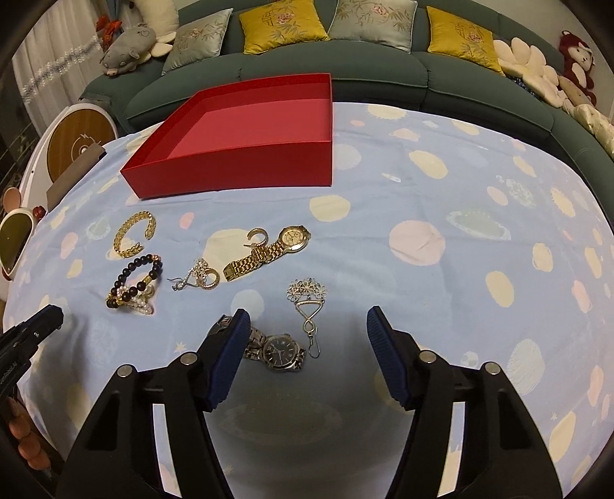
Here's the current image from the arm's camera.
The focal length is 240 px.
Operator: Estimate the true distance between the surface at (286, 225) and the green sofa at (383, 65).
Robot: 31.7 inches.
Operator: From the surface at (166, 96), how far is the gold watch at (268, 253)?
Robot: 42.4 inches.
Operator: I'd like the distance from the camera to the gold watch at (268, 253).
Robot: 7.0 inches.
